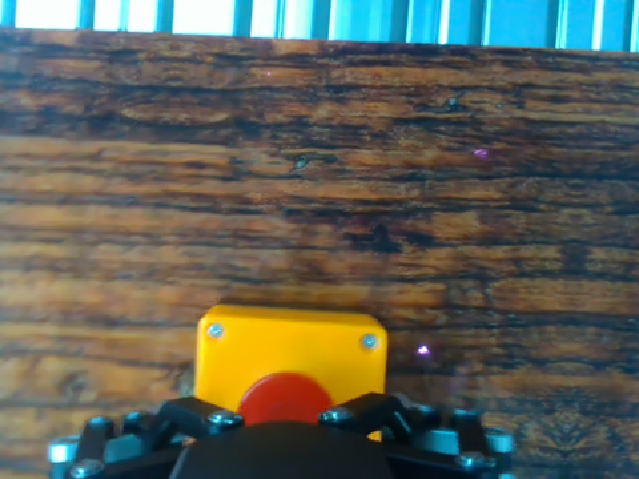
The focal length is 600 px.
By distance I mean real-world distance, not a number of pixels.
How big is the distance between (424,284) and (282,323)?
87 mm

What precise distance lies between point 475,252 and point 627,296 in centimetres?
8.1

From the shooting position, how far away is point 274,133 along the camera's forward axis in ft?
1.01

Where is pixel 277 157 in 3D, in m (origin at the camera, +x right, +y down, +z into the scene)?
(-0.022, -0.042, 0.310)

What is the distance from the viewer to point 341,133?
311 millimetres

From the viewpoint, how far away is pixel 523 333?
0.32m

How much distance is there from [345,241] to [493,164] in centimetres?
8.6

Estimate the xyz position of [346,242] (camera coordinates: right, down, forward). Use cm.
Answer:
(1.4, 0.2, 31.2)

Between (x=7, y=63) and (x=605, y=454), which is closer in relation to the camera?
(x=7, y=63)

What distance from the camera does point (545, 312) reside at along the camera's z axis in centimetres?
31.8

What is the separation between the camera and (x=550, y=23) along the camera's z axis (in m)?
0.32

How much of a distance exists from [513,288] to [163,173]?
0.626 ft

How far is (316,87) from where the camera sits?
0.31 m

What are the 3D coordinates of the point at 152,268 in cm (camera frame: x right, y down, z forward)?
(-8.7, 1.5, 30.8)

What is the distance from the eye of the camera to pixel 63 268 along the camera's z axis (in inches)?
12.06

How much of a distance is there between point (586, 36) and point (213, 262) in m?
0.23

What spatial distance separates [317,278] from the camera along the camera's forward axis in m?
0.31

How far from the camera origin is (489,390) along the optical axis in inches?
12.54

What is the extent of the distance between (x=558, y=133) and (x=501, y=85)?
0.04 metres
